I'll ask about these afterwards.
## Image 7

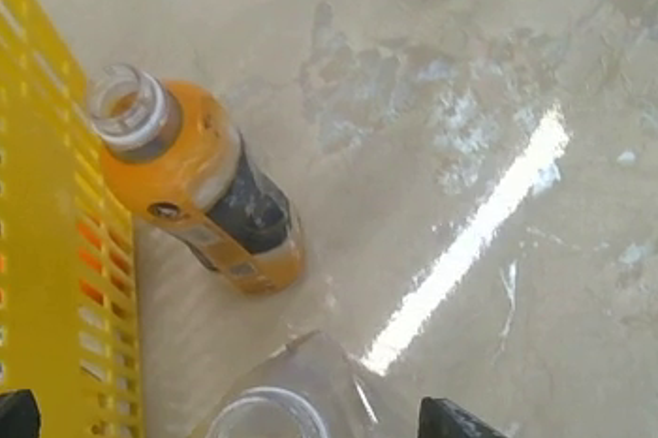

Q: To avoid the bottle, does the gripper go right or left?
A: Right.
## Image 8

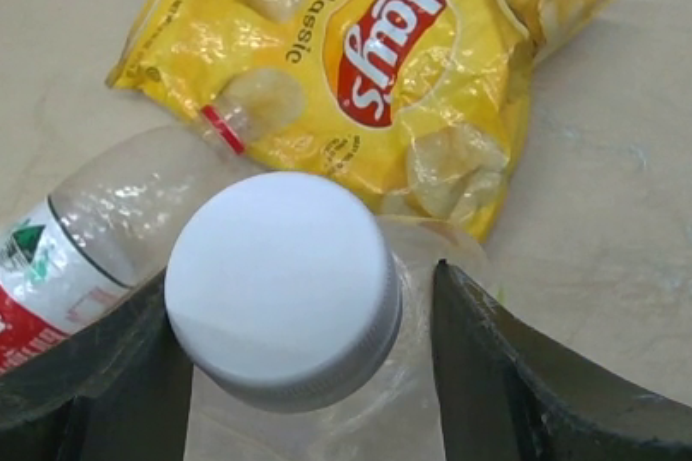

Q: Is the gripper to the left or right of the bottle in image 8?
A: Right.
